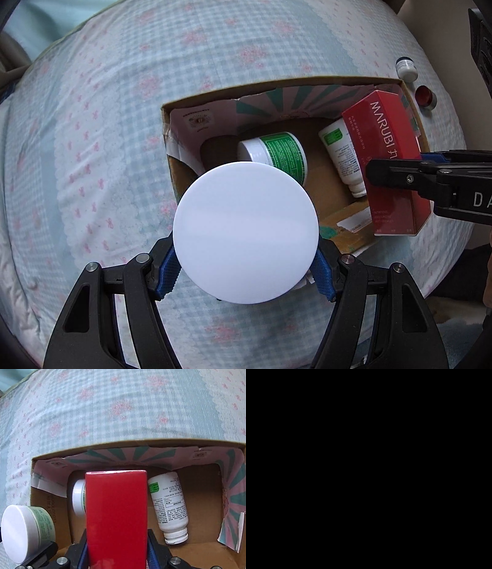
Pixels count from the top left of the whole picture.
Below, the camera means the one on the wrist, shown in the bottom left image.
From the checked blue bedspread at (117, 394) to the spot at (151, 382) it is 8.2 cm.
Measured from the camera, the white bottle at (169, 505) is 19.2 cm away.
The depth of the red carton at (116, 536) is 8.7 cm.
Measured in 3D, the distance from the red carton at (116, 536) to the white bottle at (169, 505) is 12.6 cm.
